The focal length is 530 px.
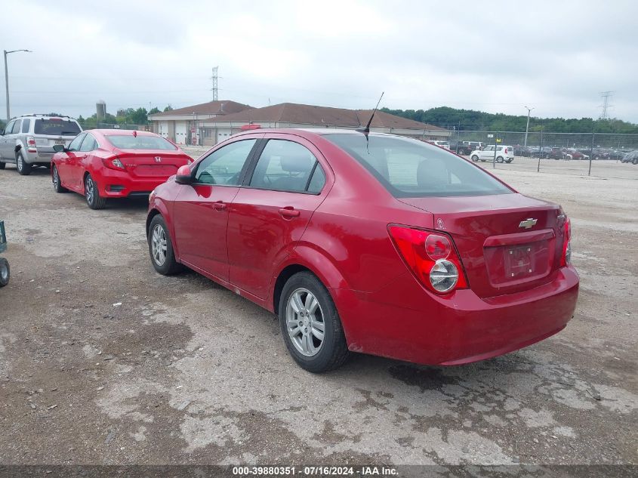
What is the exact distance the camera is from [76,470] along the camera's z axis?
2.64 metres

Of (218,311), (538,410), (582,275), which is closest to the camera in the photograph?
(538,410)

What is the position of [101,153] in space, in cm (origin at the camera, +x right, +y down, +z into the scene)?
(-396, -156, 967)

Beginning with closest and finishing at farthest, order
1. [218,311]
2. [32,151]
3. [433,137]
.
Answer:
[218,311]
[32,151]
[433,137]

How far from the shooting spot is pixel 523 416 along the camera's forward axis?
3.20m

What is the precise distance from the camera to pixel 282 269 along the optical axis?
379 centimetres

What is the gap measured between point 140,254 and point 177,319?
8.40 ft

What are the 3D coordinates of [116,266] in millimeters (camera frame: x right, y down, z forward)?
(-2388, 330, 6262)

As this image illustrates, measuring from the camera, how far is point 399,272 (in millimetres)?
2982

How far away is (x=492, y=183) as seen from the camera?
13.0 ft

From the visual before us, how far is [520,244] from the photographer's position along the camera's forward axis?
3211 millimetres

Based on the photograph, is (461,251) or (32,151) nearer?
(461,251)

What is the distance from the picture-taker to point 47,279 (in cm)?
567

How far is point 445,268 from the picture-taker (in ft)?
9.64

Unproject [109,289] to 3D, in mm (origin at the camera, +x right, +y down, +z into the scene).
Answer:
(-2137, 515, 5402)

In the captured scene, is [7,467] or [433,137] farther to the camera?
[433,137]

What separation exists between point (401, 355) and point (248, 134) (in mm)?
2537

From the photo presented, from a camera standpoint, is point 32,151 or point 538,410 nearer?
point 538,410

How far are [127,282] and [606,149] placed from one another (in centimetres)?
3317

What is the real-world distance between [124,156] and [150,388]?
6.89 meters

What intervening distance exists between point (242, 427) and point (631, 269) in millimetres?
5782

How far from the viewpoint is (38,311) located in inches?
186

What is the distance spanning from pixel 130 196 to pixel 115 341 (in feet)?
19.8
